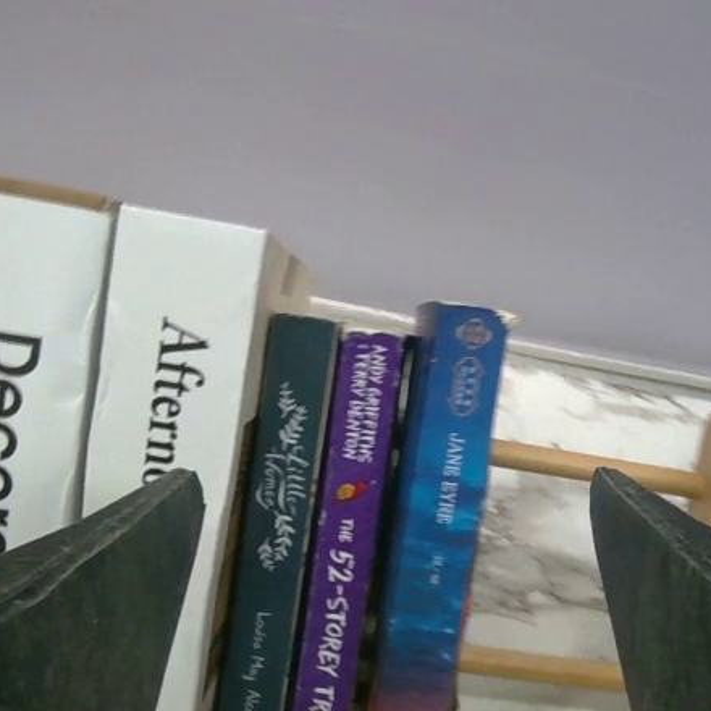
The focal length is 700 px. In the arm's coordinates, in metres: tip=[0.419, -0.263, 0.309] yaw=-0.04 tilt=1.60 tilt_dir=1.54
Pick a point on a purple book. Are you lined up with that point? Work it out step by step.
Purple book: at (372, 351)
Going straight down, the gripper lands at: (326, 687)
Gap right in the picture ≈ -0.002 m
Gap up in the picture ≈ 0.082 m
Picture right, in the arm's axes = (cos(yaw), sin(yaw)) = (cos(-0.04), sin(-0.04)) = (0.999, -0.040)
Picture up, in the arm's axes = (-sin(yaw), cos(yaw)) = (0.040, 0.999)
Move = gap right * picture right + gap up * picture up = -0.002 * (0.999, -0.040) + 0.082 * (0.040, 0.999) = (0.001, 0.082) m
Target = tip + move = (0.419, -0.263) + (0.001, 0.082) = (0.420, -0.181) m
Length of the move = sqrt(0.001^2 + 0.082^2) = 0.082 m
Lined up (within 0.02 m)? 0.082 >= 0.02, so no
